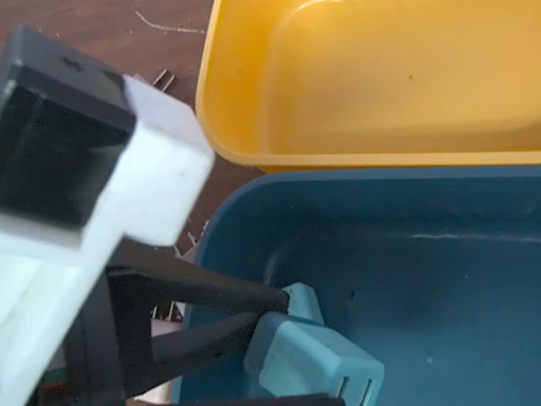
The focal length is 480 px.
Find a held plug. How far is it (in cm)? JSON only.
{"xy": [312, 363], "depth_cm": 19.1}
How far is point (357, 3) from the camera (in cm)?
36.3
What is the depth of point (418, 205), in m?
0.265
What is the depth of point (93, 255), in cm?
11.0
